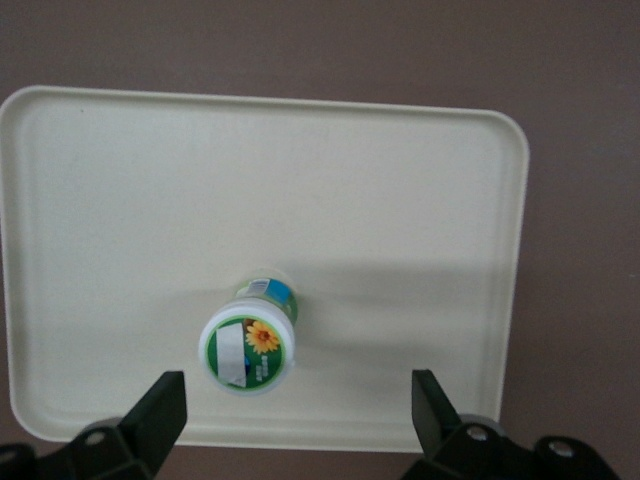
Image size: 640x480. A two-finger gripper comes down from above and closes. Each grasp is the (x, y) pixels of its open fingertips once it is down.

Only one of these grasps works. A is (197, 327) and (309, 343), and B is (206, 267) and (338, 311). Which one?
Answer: A

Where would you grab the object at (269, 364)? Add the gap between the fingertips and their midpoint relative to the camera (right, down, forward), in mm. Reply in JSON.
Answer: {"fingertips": [[196, 310], [309, 354]], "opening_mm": 74, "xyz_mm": [-43, 57, 236]}

